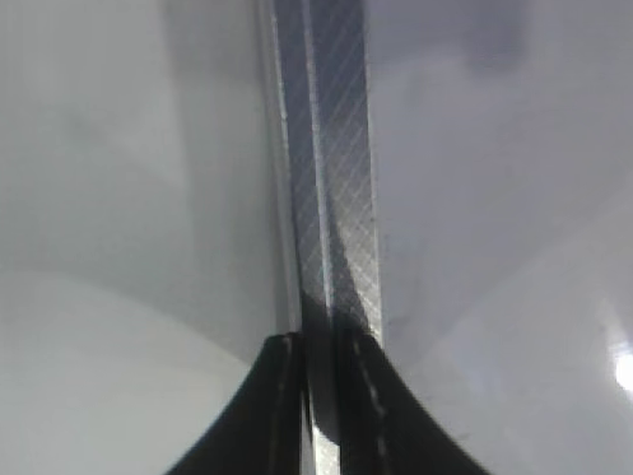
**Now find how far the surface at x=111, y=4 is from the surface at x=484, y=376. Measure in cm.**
11.8 centimeters

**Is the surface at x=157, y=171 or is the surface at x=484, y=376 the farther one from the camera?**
The surface at x=484, y=376

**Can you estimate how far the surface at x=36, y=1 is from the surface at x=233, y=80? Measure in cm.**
3.9 centimeters

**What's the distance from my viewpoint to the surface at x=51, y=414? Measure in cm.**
14.1 centimeters

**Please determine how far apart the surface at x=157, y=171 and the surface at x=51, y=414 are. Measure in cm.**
6.0 centimeters

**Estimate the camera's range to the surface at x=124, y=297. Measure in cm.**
13.6 centimeters

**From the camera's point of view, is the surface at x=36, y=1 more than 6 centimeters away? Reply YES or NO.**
YES

